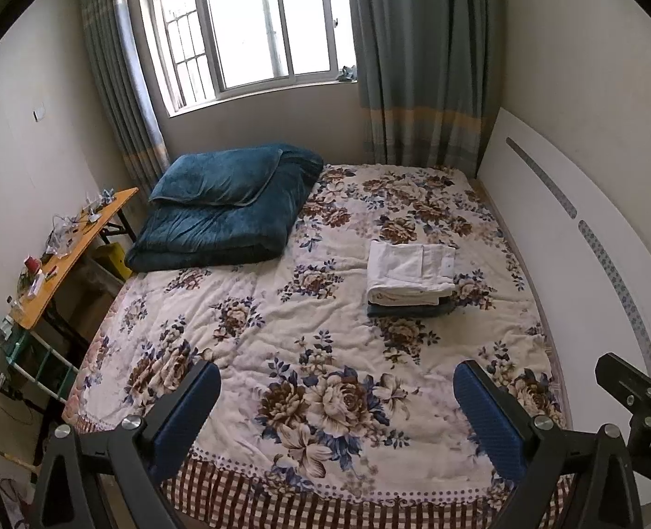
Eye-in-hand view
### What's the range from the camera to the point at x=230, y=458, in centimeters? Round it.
That's 43cm.

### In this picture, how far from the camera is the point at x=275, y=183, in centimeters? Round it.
92cm, roughly.

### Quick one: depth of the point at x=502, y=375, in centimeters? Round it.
Somewhere near 49cm.

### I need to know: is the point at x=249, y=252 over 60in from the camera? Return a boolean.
False

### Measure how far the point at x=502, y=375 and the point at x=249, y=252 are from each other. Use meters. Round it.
approx 0.73m

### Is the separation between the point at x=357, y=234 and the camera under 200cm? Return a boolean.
True

